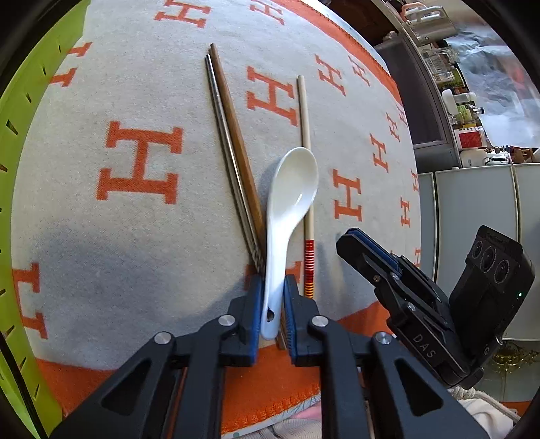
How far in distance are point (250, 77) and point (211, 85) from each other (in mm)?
36

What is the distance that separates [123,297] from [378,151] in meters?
0.303

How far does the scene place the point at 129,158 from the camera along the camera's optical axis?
88mm

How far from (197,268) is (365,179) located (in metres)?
0.196

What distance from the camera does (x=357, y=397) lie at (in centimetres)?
3.9

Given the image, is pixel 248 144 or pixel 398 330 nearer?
pixel 398 330

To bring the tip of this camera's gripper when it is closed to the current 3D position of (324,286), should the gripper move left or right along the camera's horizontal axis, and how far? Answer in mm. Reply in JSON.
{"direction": "right", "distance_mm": 48}

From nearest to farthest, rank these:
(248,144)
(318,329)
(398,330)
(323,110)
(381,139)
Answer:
(318,329), (398,330), (248,144), (323,110), (381,139)

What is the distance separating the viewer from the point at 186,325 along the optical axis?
105 mm

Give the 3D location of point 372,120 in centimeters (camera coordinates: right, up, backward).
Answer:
(14.5, 15.1, -23.5)

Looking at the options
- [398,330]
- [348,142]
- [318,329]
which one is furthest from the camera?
[348,142]

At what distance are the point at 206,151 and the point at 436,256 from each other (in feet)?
2.510

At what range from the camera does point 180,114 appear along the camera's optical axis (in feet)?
0.337

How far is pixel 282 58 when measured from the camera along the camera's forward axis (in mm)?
147

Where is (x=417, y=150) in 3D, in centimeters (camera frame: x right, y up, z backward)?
(53.6, 28.1, -56.5)

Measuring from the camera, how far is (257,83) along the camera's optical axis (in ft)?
0.434

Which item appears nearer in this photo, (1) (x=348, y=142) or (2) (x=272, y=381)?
(2) (x=272, y=381)

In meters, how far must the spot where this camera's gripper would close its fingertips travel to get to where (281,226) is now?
0.037

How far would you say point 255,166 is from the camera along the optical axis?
0.433 feet

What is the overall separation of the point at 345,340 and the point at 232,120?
0.436ft

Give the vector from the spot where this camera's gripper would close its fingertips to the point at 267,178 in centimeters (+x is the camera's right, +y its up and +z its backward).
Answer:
(-0.1, 6.9, -0.7)

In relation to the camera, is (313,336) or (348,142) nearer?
(313,336)

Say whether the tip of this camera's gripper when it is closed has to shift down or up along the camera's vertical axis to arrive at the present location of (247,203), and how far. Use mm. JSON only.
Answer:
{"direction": "up", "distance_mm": 50}

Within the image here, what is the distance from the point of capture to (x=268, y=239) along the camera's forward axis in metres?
0.123

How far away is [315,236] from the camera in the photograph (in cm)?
16.2

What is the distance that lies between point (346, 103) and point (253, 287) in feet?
0.737

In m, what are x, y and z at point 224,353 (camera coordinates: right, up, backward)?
(-0.016, -0.044, -0.063)
